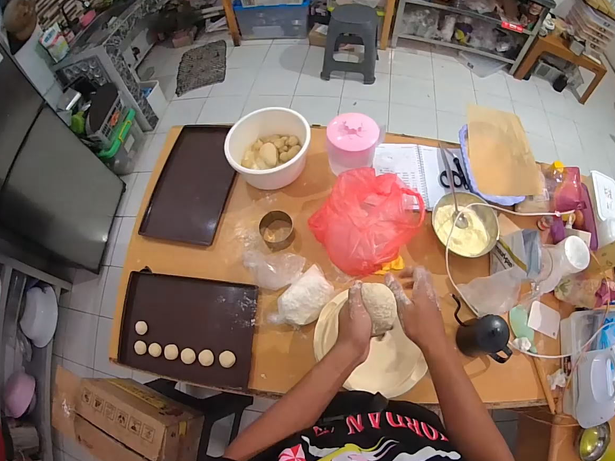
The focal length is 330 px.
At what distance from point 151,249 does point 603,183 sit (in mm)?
1348

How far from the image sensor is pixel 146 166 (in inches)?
72.40

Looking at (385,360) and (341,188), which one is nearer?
(385,360)

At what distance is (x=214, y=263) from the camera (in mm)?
775

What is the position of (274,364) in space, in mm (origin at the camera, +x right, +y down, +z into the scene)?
(-81, 291, 675)

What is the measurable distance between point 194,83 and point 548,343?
2.498 metres

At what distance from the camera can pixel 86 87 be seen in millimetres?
1475

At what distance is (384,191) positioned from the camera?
763 mm

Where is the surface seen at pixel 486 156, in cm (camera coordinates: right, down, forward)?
(46.9, -21.5, 76.8)

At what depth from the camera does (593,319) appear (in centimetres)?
55.9

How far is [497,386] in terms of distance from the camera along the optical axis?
611 mm

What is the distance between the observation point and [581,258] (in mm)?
563

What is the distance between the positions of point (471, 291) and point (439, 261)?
4.36 inches

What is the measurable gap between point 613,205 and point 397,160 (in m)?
0.707

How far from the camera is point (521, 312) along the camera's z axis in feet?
2.148

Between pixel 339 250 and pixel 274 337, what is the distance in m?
0.243

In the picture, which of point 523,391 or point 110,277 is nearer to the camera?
point 523,391

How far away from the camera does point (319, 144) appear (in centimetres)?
87.8

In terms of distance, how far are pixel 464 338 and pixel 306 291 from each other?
1.220 ft

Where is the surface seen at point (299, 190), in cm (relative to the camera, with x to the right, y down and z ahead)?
(-2.1, -10.5, 84.7)

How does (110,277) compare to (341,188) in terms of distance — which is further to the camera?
(110,277)
